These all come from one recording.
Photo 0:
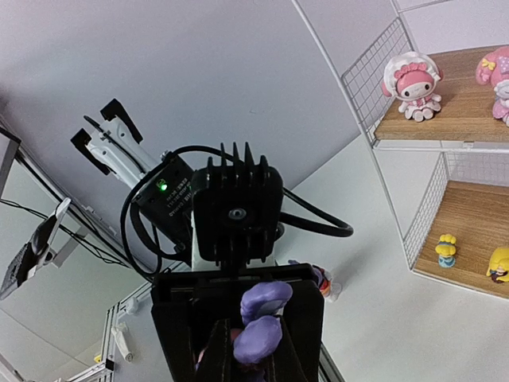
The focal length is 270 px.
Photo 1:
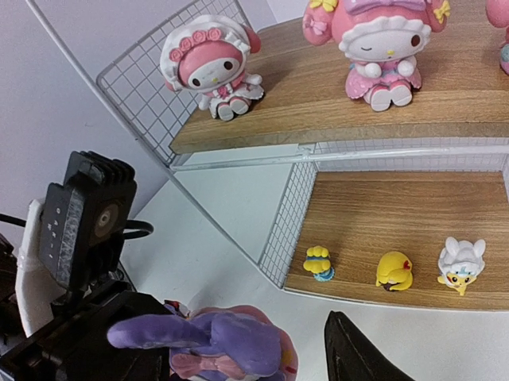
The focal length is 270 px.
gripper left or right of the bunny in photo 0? Left
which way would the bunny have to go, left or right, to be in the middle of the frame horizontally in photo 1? Left
